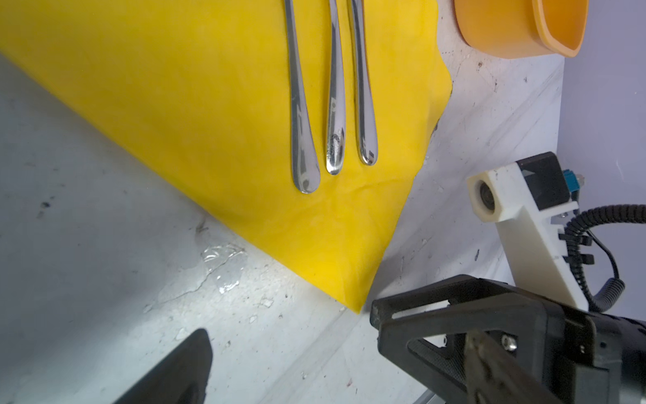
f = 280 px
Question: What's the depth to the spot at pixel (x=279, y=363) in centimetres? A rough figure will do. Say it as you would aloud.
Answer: Sixteen centimetres

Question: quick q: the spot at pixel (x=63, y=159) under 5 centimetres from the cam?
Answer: No

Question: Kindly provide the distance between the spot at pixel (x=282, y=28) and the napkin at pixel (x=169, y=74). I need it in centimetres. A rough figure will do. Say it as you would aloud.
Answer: Six centimetres

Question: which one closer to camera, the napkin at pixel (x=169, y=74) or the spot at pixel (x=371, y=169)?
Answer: The napkin at pixel (x=169, y=74)

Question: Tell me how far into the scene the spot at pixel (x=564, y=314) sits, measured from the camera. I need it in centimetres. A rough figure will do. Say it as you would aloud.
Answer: Fourteen centimetres

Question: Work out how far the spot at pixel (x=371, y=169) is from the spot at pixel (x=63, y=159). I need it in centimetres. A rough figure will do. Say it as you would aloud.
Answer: Fifteen centimetres

